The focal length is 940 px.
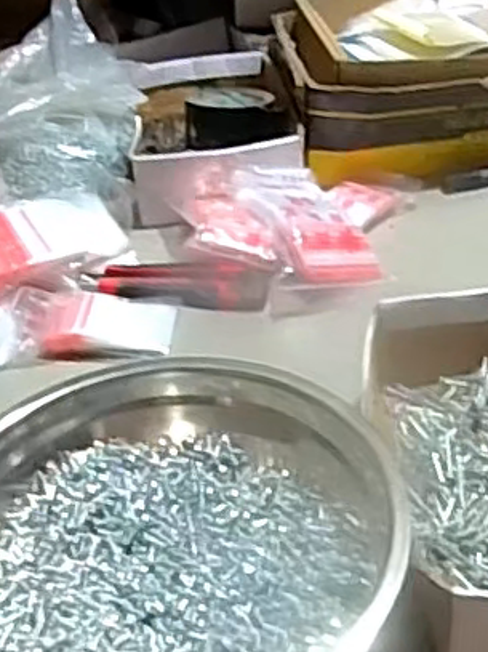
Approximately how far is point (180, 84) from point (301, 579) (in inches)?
24.85

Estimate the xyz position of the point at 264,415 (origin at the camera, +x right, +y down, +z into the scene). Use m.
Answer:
(0.011, 0.047, 0.500)

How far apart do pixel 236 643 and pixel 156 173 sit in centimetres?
45.8

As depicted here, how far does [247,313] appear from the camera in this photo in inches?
28.60

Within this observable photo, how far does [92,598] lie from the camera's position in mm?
491

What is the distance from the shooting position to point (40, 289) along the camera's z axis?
2.443ft

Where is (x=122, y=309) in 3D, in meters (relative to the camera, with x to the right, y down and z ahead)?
(-0.092, -0.013, 0.715)

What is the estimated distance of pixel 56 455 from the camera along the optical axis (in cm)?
55.9

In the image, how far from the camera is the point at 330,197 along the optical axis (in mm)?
810

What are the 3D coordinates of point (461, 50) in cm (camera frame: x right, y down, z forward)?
(20.1, -25.4, 85.6)

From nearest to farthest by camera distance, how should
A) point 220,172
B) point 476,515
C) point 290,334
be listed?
1. point 476,515
2. point 290,334
3. point 220,172

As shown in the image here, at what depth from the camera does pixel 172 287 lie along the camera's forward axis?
74.2cm

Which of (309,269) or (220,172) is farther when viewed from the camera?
(220,172)

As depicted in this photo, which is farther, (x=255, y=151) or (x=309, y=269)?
(x=255, y=151)

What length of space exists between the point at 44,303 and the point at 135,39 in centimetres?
39.2

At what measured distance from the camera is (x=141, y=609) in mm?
488

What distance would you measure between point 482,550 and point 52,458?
249 mm

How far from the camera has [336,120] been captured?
858 millimetres

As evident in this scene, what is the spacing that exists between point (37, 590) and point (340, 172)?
487mm

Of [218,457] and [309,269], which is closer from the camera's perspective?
[218,457]

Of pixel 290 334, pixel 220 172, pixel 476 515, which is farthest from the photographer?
pixel 220 172

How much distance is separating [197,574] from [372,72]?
1.574 ft

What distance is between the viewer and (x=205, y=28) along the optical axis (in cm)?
103.1
